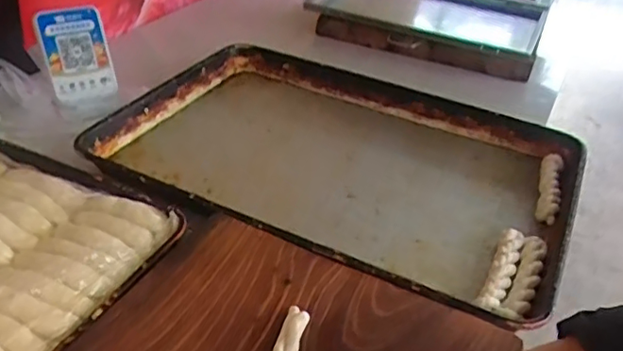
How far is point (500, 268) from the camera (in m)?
0.62
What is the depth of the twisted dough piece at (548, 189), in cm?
76.9
